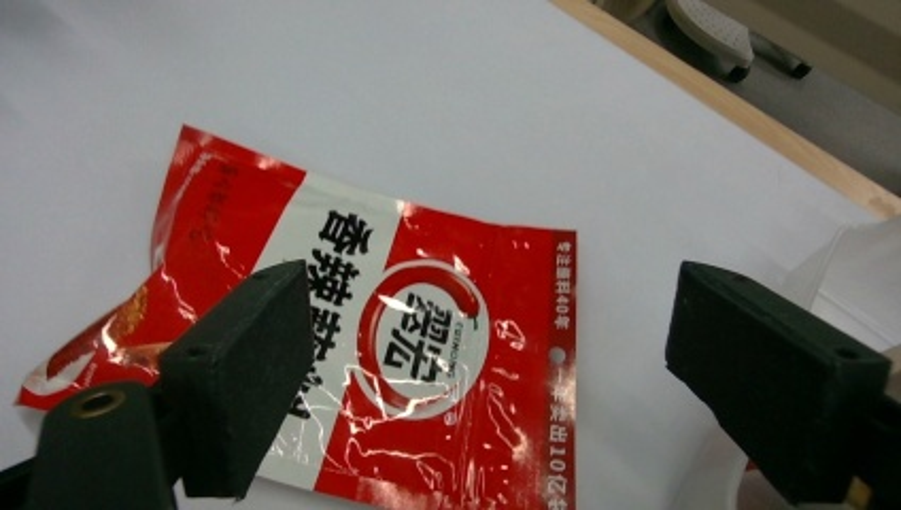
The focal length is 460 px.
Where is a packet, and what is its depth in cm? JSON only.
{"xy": [430, 423], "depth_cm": 19.9}
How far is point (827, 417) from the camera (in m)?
0.063
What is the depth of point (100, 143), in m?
0.252
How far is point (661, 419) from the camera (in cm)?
23.0
